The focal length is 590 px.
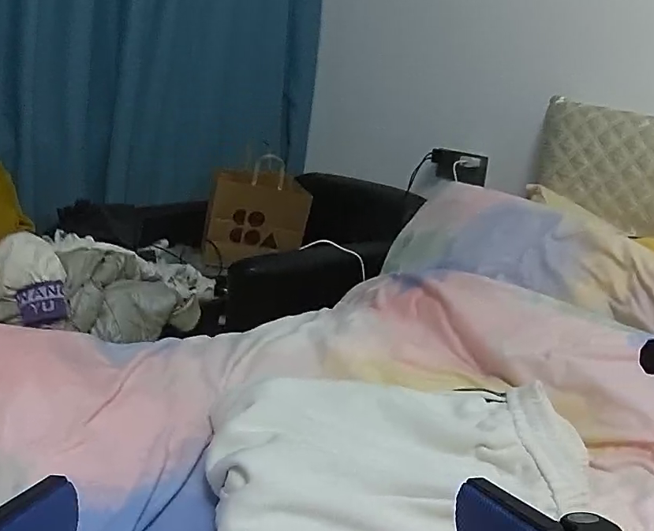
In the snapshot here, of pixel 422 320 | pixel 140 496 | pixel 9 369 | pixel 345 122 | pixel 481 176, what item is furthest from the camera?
pixel 345 122

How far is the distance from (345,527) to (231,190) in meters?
1.451

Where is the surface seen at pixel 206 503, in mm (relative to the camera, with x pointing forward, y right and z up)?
(524, -115, -229)

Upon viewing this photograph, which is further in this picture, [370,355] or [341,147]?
[341,147]

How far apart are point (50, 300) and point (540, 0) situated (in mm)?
1507

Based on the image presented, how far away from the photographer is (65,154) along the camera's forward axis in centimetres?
162.4

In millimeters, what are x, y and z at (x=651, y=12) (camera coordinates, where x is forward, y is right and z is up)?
(1272, 858, 685)

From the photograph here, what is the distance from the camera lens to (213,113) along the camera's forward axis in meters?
1.948

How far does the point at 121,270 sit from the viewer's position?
50.84 inches

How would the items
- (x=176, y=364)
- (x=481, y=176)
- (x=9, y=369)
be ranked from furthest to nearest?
(x=481, y=176), (x=176, y=364), (x=9, y=369)

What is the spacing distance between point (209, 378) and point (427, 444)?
0.997ft

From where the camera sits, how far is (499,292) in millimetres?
955

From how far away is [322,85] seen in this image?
215.3cm

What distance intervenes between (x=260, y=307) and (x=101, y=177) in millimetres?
789

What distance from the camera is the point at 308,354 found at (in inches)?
33.36

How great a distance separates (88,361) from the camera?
68.7cm

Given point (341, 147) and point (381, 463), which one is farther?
point (341, 147)

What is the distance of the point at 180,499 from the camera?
521 millimetres

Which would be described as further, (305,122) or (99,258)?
(305,122)

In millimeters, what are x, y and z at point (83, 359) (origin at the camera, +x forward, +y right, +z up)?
(680, -303, -113)

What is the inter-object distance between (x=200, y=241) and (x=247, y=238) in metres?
0.185

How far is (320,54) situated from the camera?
2.140 m

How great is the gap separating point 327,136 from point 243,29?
0.510m
